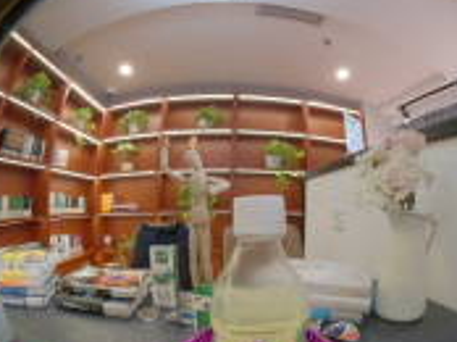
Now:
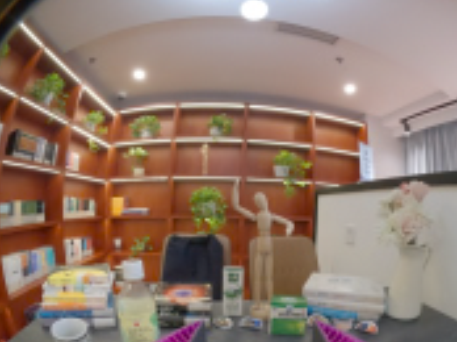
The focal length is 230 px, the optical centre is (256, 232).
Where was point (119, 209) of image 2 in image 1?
[108, 205]
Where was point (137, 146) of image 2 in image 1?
[126, 141]
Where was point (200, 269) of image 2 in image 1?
hidden
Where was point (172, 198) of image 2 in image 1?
[160, 193]
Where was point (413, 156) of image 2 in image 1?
hidden
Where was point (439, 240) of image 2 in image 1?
[446, 211]
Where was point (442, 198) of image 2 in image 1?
[444, 155]
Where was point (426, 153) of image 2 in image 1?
hidden
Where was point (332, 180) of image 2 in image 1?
hidden
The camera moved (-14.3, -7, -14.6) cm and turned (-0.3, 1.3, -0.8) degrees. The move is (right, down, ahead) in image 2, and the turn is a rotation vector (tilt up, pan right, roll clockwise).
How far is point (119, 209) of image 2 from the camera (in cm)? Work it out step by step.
In image 1: (108, 205)
Lens distortion: too large to triangulate
Estimated depth ≈ 232.1 cm
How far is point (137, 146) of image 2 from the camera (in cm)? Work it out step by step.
In image 1: (126, 141)
Lens distortion: too large to triangulate
Estimated depth ≈ 229.3 cm
